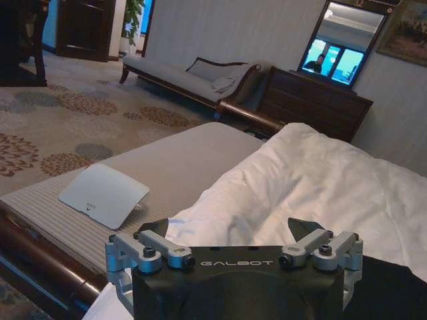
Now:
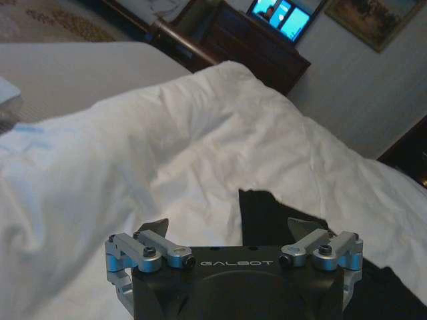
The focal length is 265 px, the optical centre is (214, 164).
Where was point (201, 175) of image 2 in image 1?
[285, 237]
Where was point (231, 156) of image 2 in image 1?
[307, 216]
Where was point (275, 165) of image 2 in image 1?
[349, 218]
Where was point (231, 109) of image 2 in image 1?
[299, 172]
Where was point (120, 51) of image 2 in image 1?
[198, 135]
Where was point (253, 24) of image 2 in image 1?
[304, 79]
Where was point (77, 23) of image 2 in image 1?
[158, 113]
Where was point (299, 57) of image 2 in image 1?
[359, 97]
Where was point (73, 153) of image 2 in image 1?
[206, 234]
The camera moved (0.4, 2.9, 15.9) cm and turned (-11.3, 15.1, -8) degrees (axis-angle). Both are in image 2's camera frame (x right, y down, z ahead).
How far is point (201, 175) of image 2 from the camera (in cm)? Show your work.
Same point in image 1: (285, 237)
Lens distortion: small
Without the rotation = (285, 237) rotated by (11.3, -15.1, 8) degrees = (206, 185)
Parallax in y = 185 - 175 = 10 px
Pixels from centre = 185 - 164 = 21 px
Depth = (focal length × move down - pixels from centre × move ahead) / parallax = (265 × 2.9 - 21 × 15.9) / 10 = (768.5 - 333.9) / 10 = 434.6 / 10 = 43.5 cm
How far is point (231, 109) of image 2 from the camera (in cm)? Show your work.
Same point in image 1: (299, 172)
Lens distortion: small
Without the rotation = (299, 172) rotated by (11.3, -15.1, 8) degrees = (229, 127)
Parallax in y = 127 - 109 = 18 px
Pixels from centre = 127 - 164 = -37 px
Depth = (focal length × move down - pixels from centre × move ahead) / parallax = (265 × 2.9 - (-37) × 15.9) / 18 = (768.5 - (-588.3)) / 18 = 1356.8 / 18 = 75.4 cm
